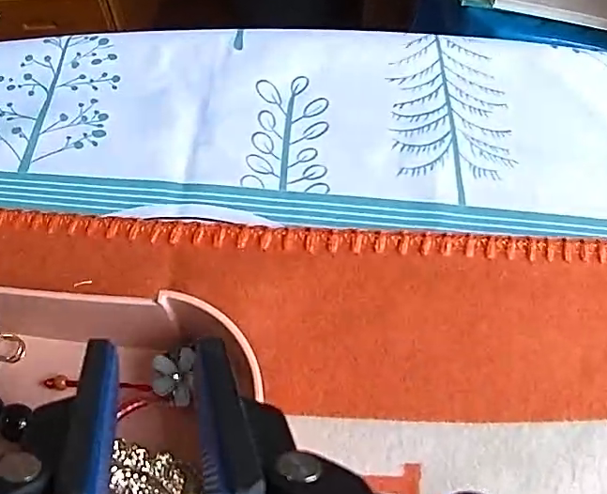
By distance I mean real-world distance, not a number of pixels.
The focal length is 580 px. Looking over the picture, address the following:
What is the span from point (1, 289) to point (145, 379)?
6.2 centimetres

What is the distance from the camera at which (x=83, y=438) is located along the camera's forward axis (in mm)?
81

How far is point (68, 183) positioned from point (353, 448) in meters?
0.172

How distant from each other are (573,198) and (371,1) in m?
0.799

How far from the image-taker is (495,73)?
284 mm

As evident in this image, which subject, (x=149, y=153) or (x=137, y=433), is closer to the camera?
(x=137, y=433)

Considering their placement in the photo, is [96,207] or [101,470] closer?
[101,470]

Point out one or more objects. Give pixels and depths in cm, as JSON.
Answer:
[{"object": "flower charm", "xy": [176, 373], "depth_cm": 19.5}]

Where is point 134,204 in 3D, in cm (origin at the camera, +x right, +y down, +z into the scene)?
(-7.4, -1.9, 24.4)

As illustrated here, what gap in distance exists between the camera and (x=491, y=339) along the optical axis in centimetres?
21.6

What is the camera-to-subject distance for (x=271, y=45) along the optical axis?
293 mm

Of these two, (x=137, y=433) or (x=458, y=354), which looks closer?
(x=137, y=433)

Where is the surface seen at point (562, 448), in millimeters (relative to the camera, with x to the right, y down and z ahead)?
(103, 76, 195)

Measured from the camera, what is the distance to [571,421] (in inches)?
7.85

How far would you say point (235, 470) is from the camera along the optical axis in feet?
0.267

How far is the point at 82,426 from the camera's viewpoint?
83mm

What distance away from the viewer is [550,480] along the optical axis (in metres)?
0.189

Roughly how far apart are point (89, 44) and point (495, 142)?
22.5 centimetres
